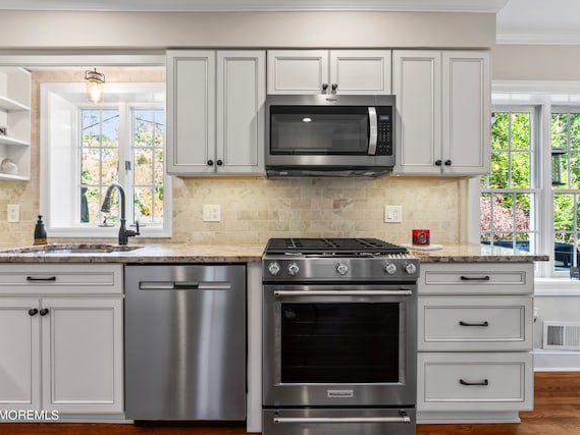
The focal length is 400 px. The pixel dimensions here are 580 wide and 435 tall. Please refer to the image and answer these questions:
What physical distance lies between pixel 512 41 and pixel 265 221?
2251 mm

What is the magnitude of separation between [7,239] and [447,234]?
10.2 ft

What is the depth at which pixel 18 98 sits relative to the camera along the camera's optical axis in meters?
2.75

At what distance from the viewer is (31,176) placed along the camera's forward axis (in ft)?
9.12

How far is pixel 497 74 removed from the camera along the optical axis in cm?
297

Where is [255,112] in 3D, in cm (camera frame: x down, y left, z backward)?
(-64, 21, -242)

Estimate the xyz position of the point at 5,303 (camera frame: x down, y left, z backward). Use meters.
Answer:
(0.45, 1.49, -2.05)

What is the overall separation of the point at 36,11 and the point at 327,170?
2045 millimetres

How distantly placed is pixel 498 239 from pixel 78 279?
311 cm

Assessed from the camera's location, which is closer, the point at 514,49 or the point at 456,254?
the point at 456,254

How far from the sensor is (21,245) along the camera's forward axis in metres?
2.75

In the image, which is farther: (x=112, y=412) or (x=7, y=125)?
(x=7, y=125)

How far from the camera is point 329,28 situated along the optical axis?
2.43 m

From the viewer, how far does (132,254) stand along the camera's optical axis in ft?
7.00

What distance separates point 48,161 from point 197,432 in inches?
81.9

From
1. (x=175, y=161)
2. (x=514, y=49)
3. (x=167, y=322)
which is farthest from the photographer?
(x=514, y=49)

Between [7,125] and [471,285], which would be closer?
[471,285]

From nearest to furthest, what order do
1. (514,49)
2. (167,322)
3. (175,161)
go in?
(167,322), (175,161), (514,49)

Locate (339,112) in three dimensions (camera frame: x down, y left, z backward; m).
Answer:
(-0.62, -0.29, -2.33)

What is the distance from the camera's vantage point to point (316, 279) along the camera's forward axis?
6.51 ft

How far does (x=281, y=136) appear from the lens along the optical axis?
234cm

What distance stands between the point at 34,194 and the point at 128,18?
1.39 metres

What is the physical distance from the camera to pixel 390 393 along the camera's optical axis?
2030 mm
